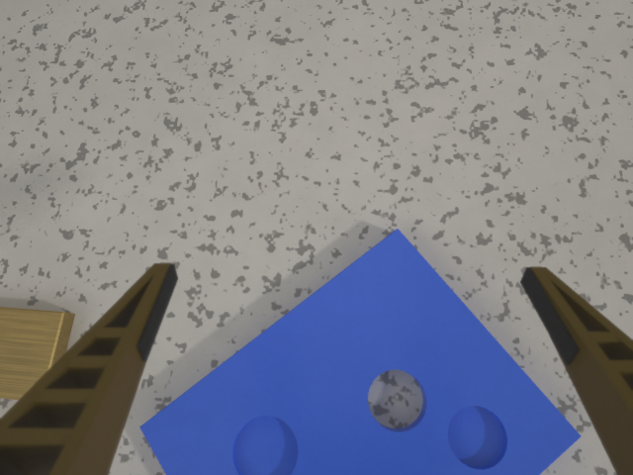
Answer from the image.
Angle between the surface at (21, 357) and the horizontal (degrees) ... 0°
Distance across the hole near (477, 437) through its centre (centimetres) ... 2.6 cm
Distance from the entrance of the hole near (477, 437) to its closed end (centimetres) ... 0.4 cm
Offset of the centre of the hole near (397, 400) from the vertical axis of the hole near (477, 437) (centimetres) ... 3.8 cm
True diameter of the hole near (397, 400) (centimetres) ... 2.7 cm
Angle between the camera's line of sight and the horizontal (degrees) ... 73°
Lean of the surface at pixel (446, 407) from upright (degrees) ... 90°
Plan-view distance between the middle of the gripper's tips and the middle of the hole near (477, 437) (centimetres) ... 7.9 cm
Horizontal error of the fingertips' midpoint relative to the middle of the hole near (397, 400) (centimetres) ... 4.6 cm
